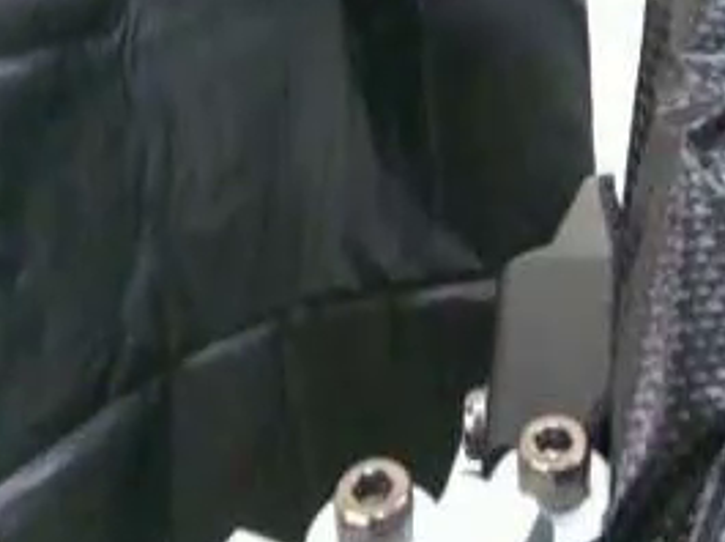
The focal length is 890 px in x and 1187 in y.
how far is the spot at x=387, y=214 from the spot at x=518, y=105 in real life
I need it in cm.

7.9 centimeters

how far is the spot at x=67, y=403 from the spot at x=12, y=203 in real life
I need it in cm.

5.8 centimeters

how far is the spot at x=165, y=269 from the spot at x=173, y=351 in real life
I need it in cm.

2.6 centimeters

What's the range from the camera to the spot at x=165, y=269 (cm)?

37.9 centimeters

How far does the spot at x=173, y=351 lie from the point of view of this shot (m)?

0.385 meters

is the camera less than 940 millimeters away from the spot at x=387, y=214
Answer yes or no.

Yes

